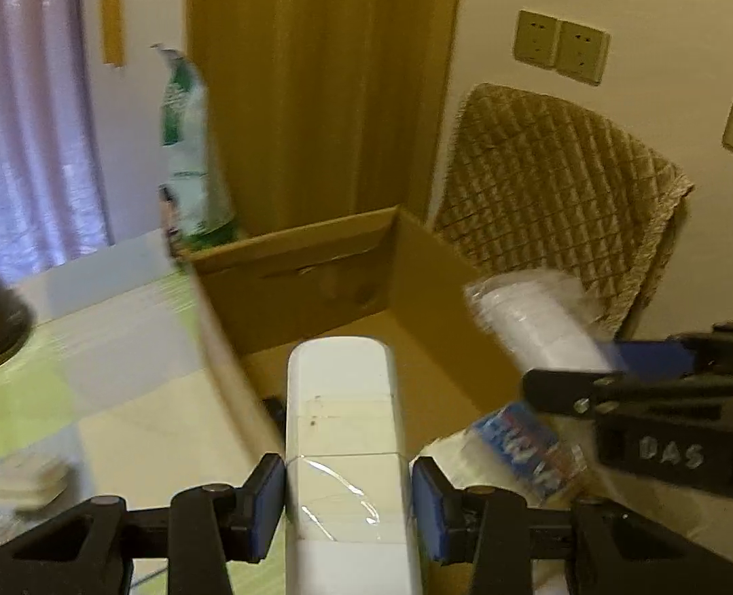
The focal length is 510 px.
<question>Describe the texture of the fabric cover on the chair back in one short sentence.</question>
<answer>It has a quilted, diamond-shaped texture.</answer>
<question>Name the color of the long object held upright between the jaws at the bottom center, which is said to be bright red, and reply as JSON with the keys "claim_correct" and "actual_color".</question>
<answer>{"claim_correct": false, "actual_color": "white"}</answer>
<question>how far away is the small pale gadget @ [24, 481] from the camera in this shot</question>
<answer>It's about 28.9 centimeters away.</answer>
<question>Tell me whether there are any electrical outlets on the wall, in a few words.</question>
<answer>Yes, on the wall.</answer>
